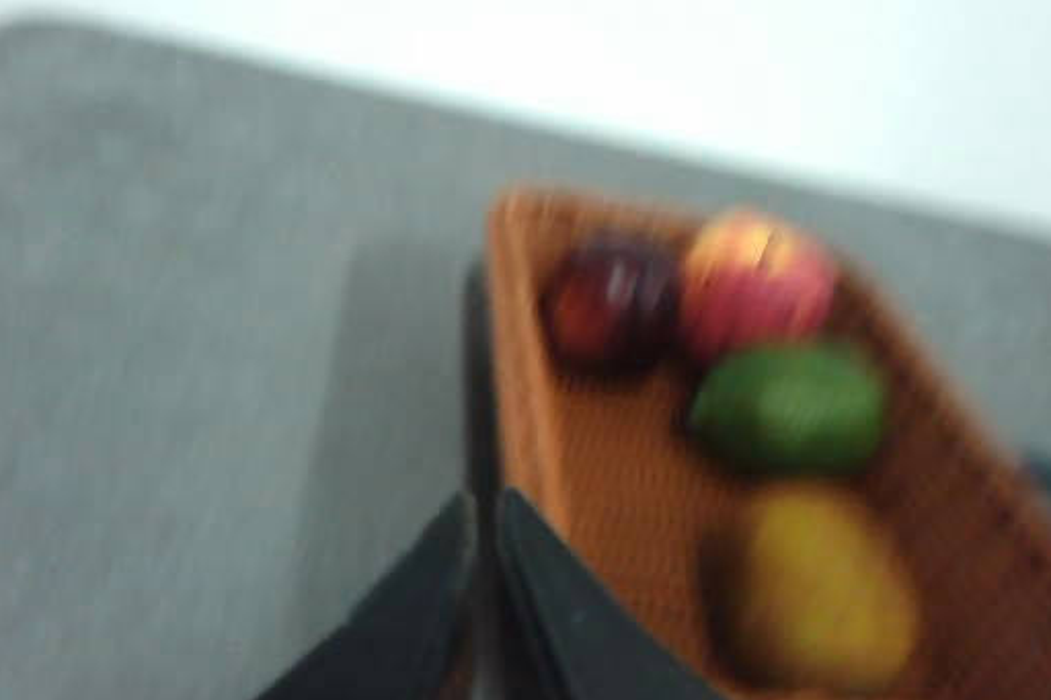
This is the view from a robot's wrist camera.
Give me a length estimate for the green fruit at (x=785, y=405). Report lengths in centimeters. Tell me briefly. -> 7.7 centimetres or so.
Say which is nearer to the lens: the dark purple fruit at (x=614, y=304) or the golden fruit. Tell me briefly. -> The golden fruit, by the look of it.
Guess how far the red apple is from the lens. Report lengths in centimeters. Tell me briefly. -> Approximately 40.4 centimetres.
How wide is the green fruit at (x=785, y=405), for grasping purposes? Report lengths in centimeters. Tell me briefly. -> Just about 5.1 centimetres.
